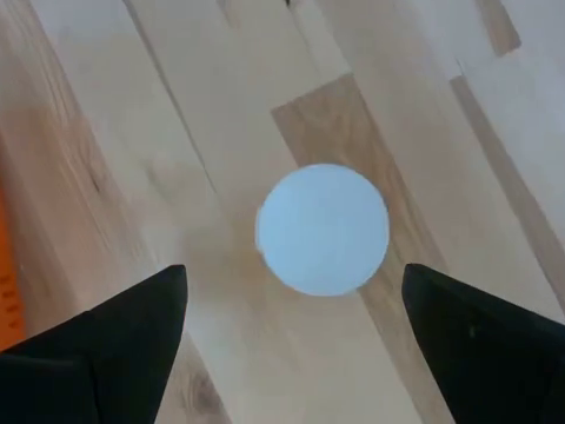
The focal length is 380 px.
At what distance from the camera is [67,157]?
191mm

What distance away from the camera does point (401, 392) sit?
0.641 ft

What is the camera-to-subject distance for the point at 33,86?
0.628ft

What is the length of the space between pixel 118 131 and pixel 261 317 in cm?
12.1

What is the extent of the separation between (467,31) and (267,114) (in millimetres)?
113

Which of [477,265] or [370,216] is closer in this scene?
[370,216]

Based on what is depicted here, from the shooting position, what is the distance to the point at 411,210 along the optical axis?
0.198 metres

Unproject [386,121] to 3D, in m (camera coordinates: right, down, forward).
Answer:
(0.053, -0.046, 0.199)

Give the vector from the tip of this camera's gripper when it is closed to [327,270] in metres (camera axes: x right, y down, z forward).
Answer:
(0.010, 0.000, 0.020)

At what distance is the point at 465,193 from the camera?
200mm

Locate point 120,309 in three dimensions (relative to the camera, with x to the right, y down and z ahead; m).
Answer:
(-0.033, 0.020, 0.075)

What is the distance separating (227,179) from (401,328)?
0.383 feet

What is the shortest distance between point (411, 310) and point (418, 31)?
159mm

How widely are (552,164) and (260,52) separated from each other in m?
0.162

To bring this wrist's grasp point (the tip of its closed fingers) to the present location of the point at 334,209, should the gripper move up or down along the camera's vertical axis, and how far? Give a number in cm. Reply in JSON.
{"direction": "up", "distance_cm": 2.1}

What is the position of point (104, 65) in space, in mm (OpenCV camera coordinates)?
(-93, -76, 193)

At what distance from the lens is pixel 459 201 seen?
199mm

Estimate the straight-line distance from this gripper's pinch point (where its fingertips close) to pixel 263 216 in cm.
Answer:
2.9

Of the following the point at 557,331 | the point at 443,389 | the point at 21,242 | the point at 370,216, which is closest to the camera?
the point at 557,331

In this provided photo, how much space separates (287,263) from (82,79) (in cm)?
15.0

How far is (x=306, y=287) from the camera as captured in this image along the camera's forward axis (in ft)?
0.424

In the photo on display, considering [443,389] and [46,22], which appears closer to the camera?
[443,389]

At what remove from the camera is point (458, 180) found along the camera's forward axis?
0.655 ft

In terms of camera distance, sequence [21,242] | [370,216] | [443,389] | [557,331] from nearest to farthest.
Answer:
[557,331] → [443,389] → [370,216] → [21,242]

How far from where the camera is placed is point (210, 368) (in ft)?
0.627

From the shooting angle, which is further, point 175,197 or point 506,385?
point 175,197

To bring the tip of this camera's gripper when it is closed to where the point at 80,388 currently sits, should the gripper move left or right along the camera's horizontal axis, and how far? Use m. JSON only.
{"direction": "left", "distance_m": 0.035}
